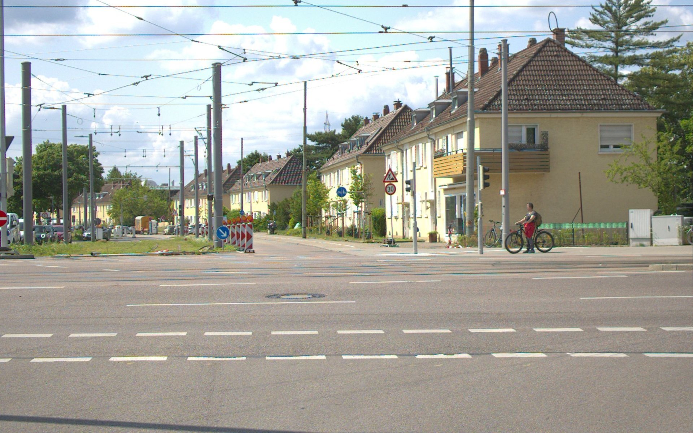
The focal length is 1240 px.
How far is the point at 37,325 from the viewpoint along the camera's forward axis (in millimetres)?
14148

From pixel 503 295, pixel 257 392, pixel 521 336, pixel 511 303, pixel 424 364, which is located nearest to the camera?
pixel 257 392

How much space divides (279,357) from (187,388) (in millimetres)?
2043

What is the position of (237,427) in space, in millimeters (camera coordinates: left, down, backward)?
(713, 1427, -8241)

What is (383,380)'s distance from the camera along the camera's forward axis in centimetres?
1034

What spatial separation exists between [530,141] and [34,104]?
23.0 metres

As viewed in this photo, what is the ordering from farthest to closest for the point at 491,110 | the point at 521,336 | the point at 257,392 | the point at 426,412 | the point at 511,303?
the point at 491,110, the point at 511,303, the point at 521,336, the point at 257,392, the point at 426,412

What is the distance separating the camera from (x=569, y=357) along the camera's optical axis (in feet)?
37.5

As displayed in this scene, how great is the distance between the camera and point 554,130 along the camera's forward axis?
59.2m

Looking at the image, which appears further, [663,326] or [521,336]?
[663,326]

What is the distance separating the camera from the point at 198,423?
27.3ft

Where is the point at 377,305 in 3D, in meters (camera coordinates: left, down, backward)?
(-0.43, 1.20, -16.05)

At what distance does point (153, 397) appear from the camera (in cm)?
926

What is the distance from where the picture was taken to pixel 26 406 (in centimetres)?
897

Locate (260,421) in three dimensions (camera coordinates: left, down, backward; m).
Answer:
(0.56, 1.40, -8.33)

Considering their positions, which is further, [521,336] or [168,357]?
[521,336]

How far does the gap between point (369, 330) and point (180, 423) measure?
5.21 metres

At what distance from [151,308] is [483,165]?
129 ft

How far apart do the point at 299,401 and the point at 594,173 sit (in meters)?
52.1

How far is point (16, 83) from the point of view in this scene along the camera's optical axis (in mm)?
45399

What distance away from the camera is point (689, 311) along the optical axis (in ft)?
49.3

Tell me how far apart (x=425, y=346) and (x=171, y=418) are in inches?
158
